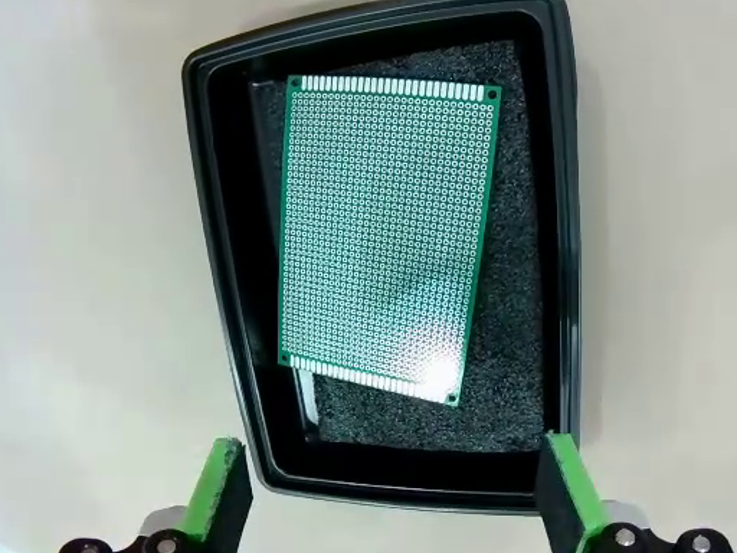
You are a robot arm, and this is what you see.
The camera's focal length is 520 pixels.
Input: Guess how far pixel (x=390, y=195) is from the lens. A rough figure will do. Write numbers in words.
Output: Nineteen centimetres.
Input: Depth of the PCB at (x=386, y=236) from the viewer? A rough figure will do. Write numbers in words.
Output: Nineteen centimetres.
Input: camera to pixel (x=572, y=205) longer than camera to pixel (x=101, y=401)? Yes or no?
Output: No.
